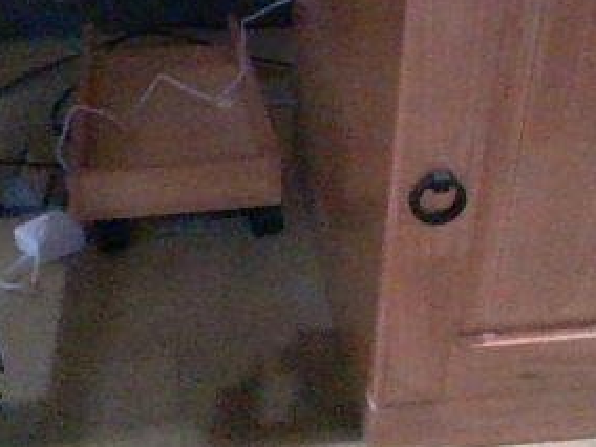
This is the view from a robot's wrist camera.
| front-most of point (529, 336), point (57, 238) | Point (529, 336). |
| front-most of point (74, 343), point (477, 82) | Point (477, 82). |
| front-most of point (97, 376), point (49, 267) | Point (97, 376). |
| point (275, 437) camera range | 79 centimeters. |
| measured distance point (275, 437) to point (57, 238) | 40 centimeters. |
